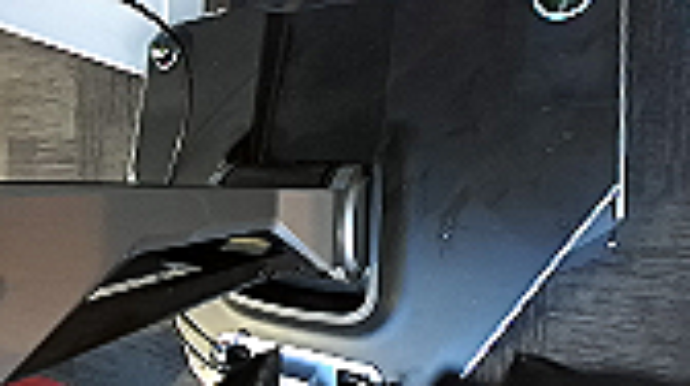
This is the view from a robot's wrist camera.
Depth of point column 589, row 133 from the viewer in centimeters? Roughly 35 cm.
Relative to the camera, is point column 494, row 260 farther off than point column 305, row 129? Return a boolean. False
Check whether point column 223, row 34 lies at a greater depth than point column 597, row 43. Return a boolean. True
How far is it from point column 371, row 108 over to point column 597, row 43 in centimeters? Roughly 25 cm.
